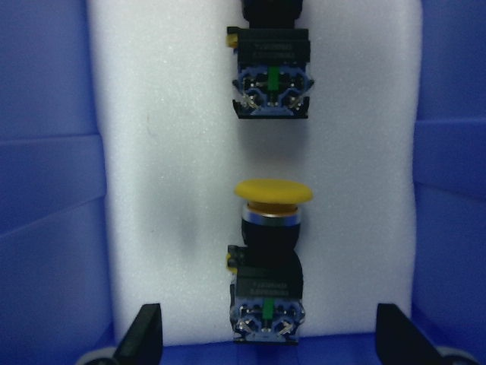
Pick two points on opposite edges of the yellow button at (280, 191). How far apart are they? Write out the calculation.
Physical size ≈ 4.0 cm
Edges: (235, 189), (312, 193)
Size in the image = √((312 − 235)² + (193 − 189)²) = 77 px
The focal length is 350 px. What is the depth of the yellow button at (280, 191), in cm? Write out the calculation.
Distance = focal length × physical size / size in the image = 350 × 4.0 / 77 = 18.2 cm
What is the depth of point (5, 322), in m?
0.12
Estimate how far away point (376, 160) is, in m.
0.19
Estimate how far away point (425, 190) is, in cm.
18.3
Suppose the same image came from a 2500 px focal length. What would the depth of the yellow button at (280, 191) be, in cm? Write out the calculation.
Distance = focal length × physical size / size in the image = 2500 × 4.0 / 77 = 129.9 cm
